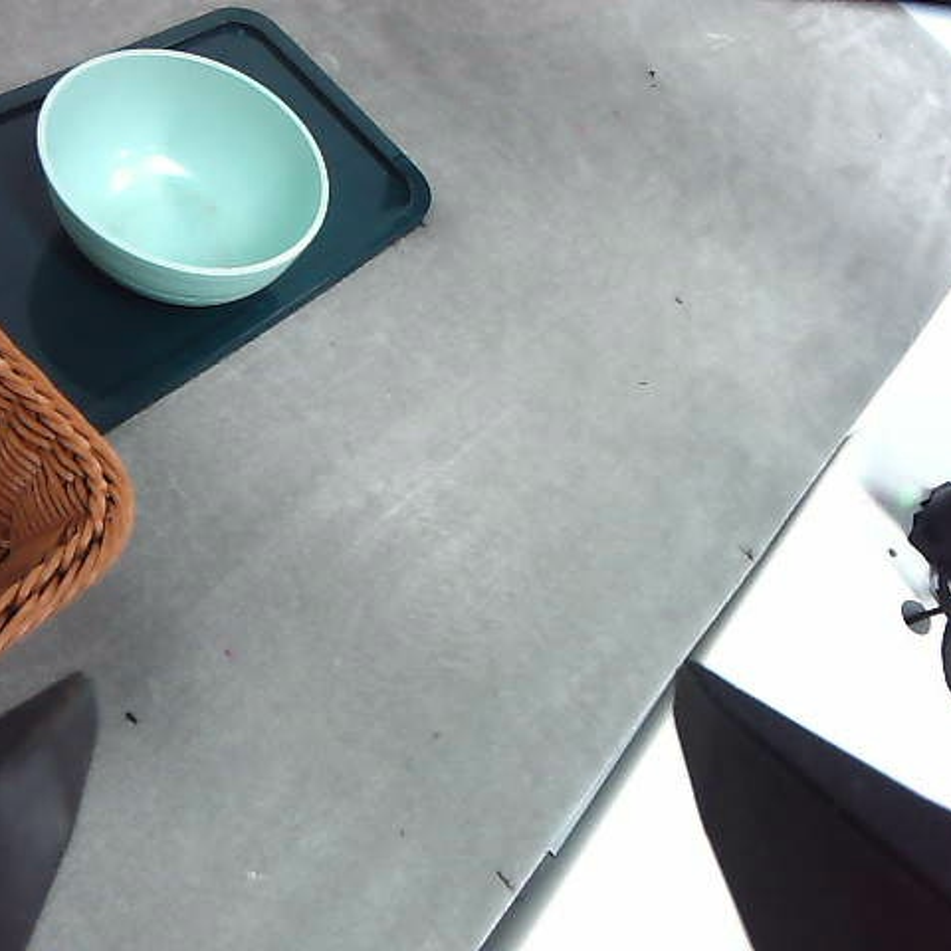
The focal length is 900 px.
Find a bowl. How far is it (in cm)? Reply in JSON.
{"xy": [187, 177], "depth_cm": 44.1}
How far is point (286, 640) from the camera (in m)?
0.368
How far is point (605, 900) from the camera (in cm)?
36.8
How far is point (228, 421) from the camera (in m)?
0.403
